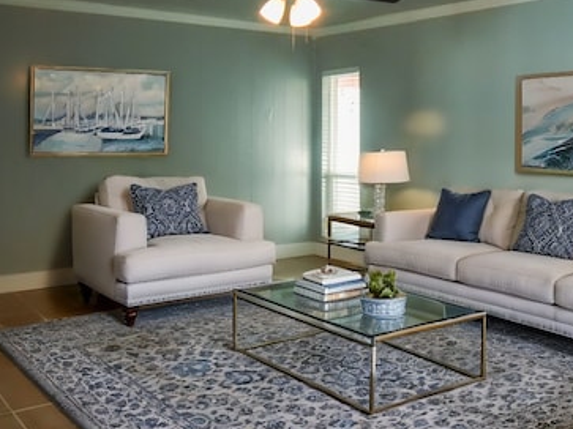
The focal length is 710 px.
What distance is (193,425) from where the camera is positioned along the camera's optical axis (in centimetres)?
316

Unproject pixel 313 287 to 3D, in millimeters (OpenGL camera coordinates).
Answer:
(151, -406, -3950)

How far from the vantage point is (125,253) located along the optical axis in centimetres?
479

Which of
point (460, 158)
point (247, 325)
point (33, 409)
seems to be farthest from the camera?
point (460, 158)

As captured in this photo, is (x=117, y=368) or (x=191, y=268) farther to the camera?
(x=191, y=268)

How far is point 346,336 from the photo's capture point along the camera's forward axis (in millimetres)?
3314

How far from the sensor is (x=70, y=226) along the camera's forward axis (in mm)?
6075

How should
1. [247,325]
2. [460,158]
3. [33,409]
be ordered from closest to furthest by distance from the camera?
[33,409] < [247,325] < [460,158]

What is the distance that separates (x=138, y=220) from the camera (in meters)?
4.94

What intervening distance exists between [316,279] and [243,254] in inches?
49.9

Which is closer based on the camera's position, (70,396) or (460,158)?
(70,396)

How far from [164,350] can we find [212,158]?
2.85 meters

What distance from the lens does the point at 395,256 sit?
5.03 meters

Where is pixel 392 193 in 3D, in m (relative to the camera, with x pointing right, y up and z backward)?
(0.98, 0.20, -6.51)

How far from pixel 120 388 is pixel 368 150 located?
12.4ft

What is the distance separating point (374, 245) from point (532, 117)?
1.52 metres

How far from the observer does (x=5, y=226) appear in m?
5.76

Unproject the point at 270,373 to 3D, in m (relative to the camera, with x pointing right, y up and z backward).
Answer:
(-0.08, -0.84, -3.81)

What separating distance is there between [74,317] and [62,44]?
7.57 feet

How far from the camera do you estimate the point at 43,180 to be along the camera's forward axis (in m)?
5.89

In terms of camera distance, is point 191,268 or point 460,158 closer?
point 191,268

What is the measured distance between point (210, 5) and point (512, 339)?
3620 mm

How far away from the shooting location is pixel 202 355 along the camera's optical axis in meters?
4.11
